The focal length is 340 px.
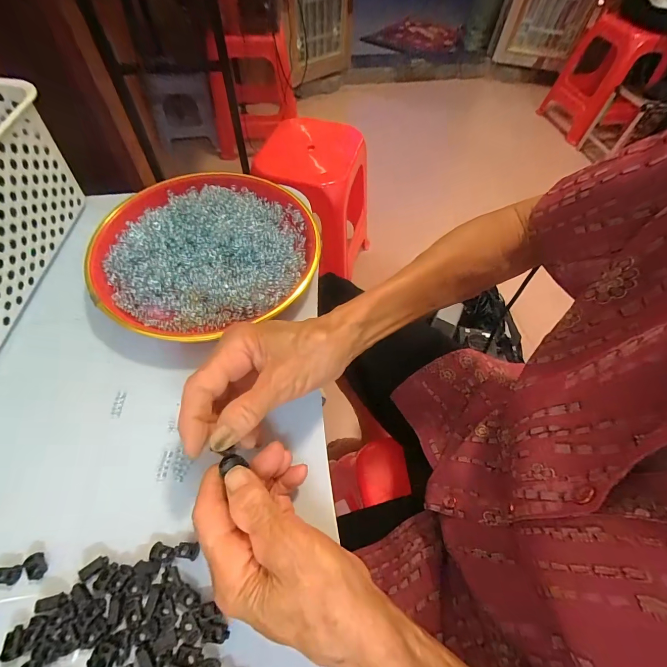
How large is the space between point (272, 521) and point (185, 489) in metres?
0.096

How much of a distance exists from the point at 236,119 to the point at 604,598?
196.0 cm

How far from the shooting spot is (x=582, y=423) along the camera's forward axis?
0.206m

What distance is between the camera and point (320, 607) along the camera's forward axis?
161 millimetres

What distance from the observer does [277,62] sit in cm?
173.7

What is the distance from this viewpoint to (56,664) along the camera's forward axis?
7.54 inches

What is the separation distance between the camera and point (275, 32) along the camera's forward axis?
1593 millimetres

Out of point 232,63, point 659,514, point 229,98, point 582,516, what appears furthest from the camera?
point 232,63

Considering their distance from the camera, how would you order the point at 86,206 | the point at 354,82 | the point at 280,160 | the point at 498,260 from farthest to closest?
the point at 354,82, the point at 280,160, the point at 86,206, the point at 498,260

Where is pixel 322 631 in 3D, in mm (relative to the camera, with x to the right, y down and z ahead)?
(-5, 141, 159)

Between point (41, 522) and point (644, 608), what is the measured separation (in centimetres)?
40.6

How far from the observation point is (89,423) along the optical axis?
0.320 metres

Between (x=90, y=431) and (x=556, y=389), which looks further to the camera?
(x=90, y=431)

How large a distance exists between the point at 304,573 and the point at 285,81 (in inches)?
92.67

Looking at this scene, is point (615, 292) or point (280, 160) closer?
point (615, 292)

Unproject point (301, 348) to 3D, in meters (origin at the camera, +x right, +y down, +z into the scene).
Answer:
(-0.021, 0.010, 0.219)

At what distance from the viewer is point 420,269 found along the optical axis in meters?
0.281

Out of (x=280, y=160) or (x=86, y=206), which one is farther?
(x=280, y=160)

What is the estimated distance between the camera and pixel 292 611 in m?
0.161

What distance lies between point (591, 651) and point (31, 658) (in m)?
0.311

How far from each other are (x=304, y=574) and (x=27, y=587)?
19.2 cm

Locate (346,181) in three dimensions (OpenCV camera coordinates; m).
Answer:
(0.035, -0.398, 0.876)

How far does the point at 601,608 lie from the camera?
0.175 meters
